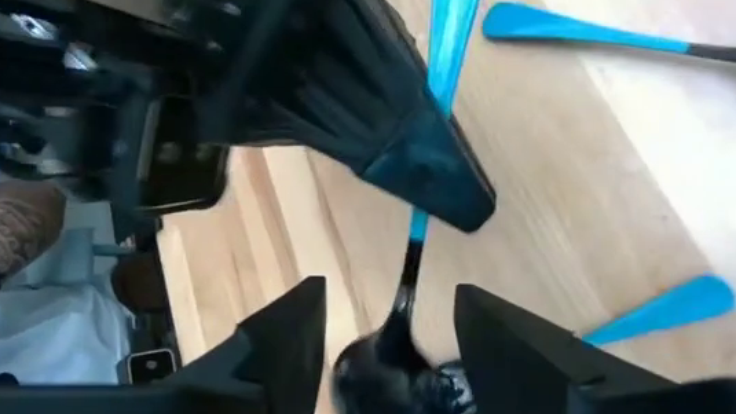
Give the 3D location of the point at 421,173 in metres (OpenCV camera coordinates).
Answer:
(0.015, -0.009, 0.125)

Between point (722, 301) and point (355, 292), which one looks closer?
point (722, 301)

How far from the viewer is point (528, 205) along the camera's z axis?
0.253m

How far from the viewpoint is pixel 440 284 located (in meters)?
0.279

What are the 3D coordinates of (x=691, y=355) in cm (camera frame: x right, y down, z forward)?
(14.7, 6.8, 20.4)

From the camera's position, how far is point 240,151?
40.8 centimetres

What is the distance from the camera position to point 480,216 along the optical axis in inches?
5.05

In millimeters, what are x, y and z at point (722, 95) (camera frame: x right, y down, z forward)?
(161, -51, 207)

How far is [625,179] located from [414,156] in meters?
0.155

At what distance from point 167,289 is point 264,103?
402 mm

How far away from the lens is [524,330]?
76 millimetres

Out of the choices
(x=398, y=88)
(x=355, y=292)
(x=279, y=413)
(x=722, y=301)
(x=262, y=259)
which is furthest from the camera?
(x=262, y=259)

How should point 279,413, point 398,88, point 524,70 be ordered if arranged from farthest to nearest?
point 524,70 > point 398,88 > point 279,413

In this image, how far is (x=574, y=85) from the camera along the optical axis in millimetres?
245

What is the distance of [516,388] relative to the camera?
7.3 centimetres

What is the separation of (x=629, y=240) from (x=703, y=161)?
0.155ft

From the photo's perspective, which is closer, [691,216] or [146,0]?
[146,0]

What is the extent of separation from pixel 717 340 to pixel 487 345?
178 mm

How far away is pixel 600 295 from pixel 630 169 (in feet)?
0.212

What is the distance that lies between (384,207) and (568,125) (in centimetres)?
12.5

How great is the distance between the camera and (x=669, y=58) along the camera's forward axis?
0.725ft

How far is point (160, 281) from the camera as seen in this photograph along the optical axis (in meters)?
0.464

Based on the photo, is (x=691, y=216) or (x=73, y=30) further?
(x=691, y=216)
